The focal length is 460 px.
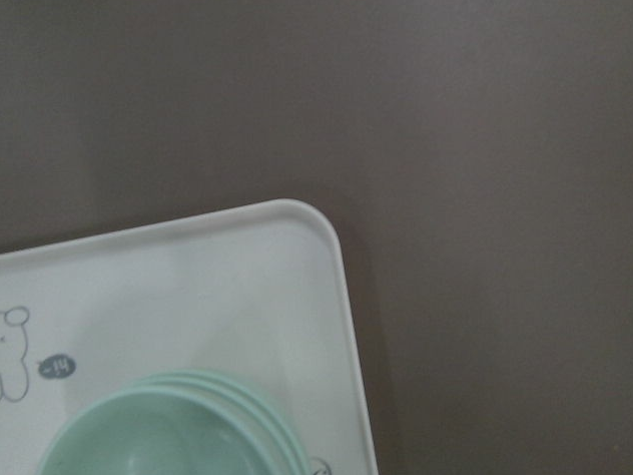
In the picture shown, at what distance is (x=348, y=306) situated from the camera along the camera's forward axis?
0.904 feet

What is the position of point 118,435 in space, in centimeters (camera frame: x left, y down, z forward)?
(11.4, 11.4, 26.8)

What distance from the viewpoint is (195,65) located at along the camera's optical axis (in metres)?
0.297

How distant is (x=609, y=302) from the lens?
259mm

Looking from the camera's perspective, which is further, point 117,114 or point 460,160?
point 117,114

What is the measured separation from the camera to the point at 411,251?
0.276 metres

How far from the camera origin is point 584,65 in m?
0.260

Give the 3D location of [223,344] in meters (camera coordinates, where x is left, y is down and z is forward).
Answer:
(0.058, 0.067, 0.292)

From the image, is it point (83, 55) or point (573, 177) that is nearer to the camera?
point (573, 177)

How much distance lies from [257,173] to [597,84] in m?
0.203

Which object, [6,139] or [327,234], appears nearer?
[327,234]

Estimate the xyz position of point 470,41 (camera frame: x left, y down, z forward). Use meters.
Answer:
(-0.090, -0.115, 0.270)

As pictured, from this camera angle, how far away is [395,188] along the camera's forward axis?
0.277m

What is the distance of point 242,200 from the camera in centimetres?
29.2

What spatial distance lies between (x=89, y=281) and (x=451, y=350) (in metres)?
0.235

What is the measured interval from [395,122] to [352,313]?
4.63 inches

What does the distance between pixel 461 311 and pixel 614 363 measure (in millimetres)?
88

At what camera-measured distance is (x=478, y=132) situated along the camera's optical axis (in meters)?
0.270

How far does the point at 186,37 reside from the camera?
298mm

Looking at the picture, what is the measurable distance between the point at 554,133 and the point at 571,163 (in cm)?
2.0

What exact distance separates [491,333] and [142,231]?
0.223m
